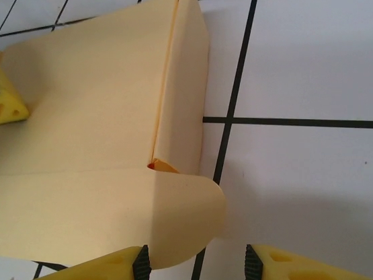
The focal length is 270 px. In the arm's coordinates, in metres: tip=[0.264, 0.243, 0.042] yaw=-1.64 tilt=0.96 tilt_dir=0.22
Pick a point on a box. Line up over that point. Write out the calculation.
Box: pixel (91, 118)
Spot straight below the gripper: (225, 265)
Offset right in the image: about -0.051 m
Offset up in the image: about 0.067 m
Image right, in the arm's axes = (cos(yaw), sin(yaw)) = (cos(-1.64), sin(-1.64)) = (-0.069, -0.998)
Image up, in the arm's axes = (-sin(yaw), cos(yaw)) = (0.998, -0.069)
Move = offset right * image right + offset up * image up = -0.051 * (-0.069, -0.998) + 0.067 * (0.998, -0.069) = (0.070, 0.046) m
Goal = tip + move = (0.264, 0.243) + (0.070, 0.046) = (0.334, 0.289) m
Length of the move = sqrt(0.070^2 + 0.046^2) = 0.084 m
Lined up before moving (within 0.02 m)? 0.084 >= 0.02, so no
